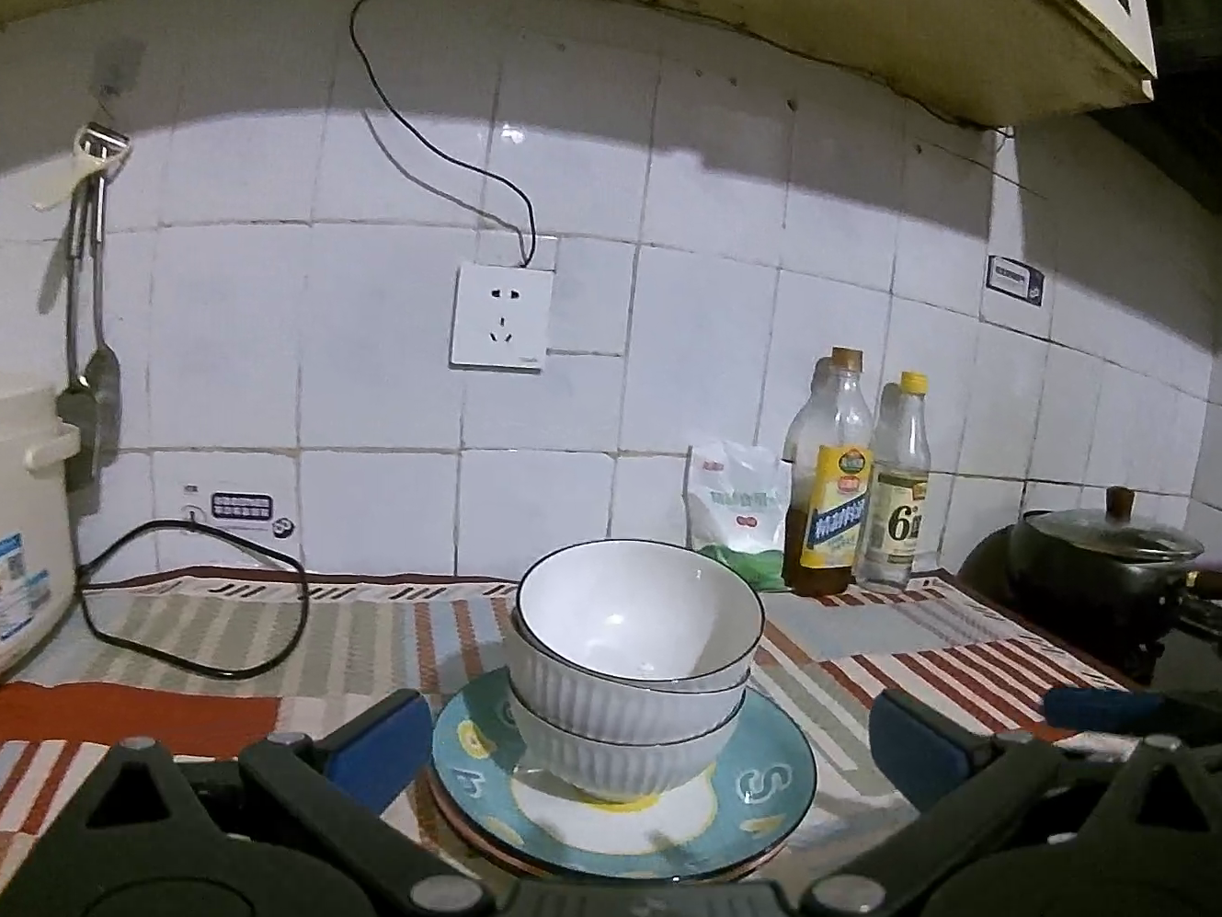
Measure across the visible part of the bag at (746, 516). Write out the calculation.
True size ≈ 10.0 cm
Opposite edges: (688, 513), (784, 518)
Apparent size = sqrt((784 - 688)^2 + (518 - 513)^2) = 96 px
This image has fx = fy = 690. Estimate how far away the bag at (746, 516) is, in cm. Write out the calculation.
Distance from the camera = focal length * true size / apparent size = 690 * 10.0 / 96 = 71.9 cm
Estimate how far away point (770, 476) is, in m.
0.702
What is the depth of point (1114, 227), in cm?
79.9
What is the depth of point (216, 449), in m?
0.531
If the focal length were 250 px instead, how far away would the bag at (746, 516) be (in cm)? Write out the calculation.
Distance from the camera = focal length * true size / apparent size = 250 * 10.0 / 96 = 26.0 cm
